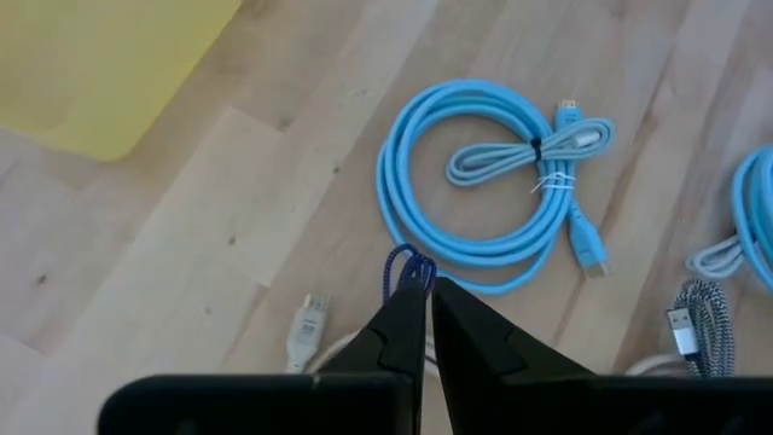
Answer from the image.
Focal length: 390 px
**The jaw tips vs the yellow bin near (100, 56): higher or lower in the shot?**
lower

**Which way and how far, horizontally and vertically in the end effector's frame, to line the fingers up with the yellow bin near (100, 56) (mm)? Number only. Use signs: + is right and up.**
[-208, 71]

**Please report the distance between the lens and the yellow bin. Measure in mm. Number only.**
264

